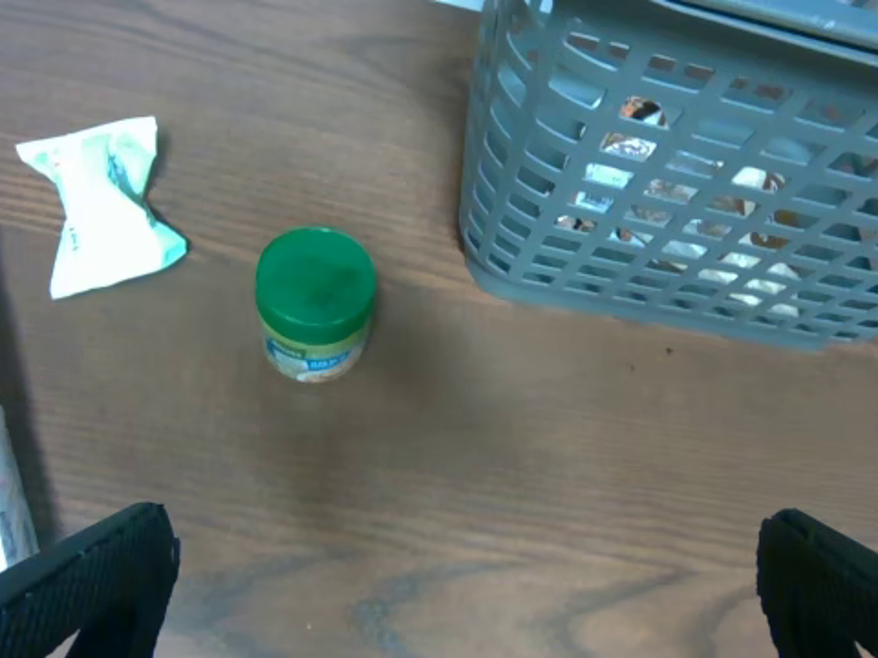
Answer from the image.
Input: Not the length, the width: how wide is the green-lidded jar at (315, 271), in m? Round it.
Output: 0.06m
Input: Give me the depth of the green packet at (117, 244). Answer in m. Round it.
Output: 0.36m
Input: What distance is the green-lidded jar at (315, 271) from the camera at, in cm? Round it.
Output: 33cm
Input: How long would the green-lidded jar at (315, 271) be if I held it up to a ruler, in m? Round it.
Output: 0.10m
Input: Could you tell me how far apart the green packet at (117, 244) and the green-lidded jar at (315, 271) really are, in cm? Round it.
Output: 14cm
